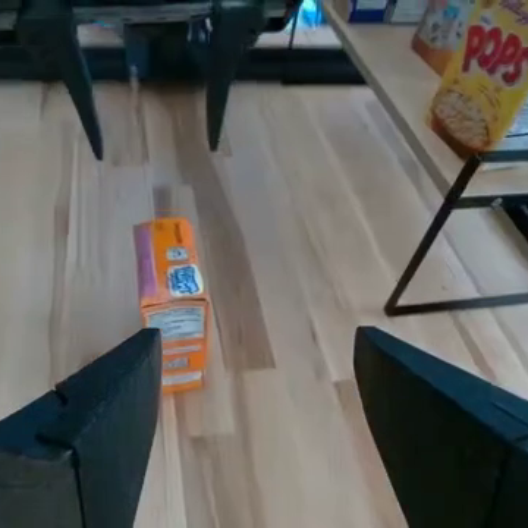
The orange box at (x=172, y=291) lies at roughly 29 cm from the camera.
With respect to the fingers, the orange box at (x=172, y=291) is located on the left.
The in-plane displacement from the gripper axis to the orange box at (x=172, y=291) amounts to 4 cm to the left and 6 cm down.
